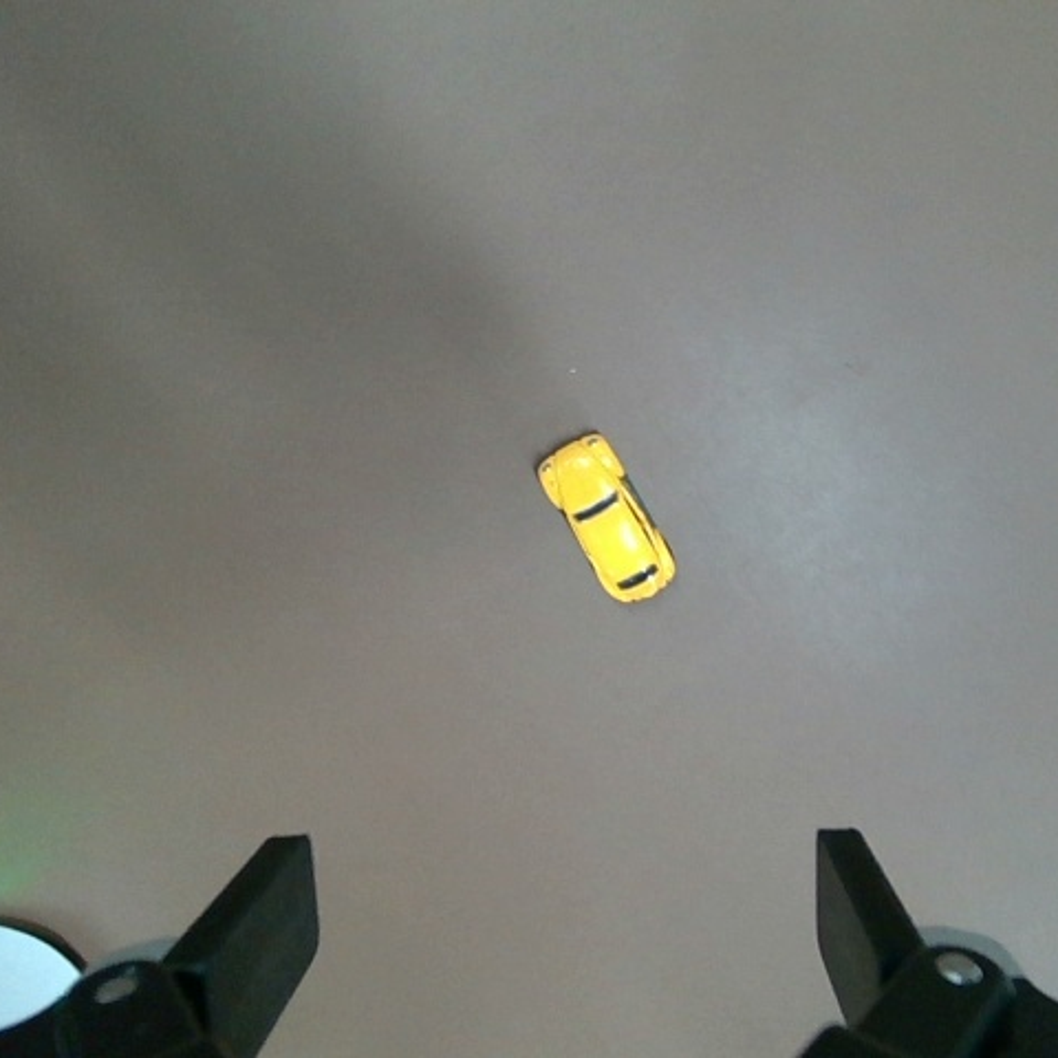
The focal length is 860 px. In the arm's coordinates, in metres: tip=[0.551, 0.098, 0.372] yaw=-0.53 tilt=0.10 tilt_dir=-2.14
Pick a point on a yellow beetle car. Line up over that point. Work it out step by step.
Yellow beetle car: at (583, 474)
Going straight down, the gripper lands at: (602, 511)
Offset right in the picture ≈ -0.011 m
Offset up in the picture ≈ 0.021 m
Picture right, in the arm's axes = (cos(yaw), sin(yaw)) = (cos(-0.53), sin(-0.53)) = (0.863, -0.506)
Picture up, in the arm's axes = (-sin(yaw), cos(yaw)) = (0.506, 0.863)
Move = offset right × picture right + offset up × picture up = -0.011 × (0.863, -0.506) + 0.021 × (0.506, 0.863) = (0.001, 0.024) m
Goal = tip + move = (0.551, 0.098) + (0.001, 0.024) = (0.552, 0.122) m
Length of the move = √(0.001² + 0.024²) = 0.024 m
Lined up before moving (within 0.02 m)? 0.024 ≥ 0.02, so no
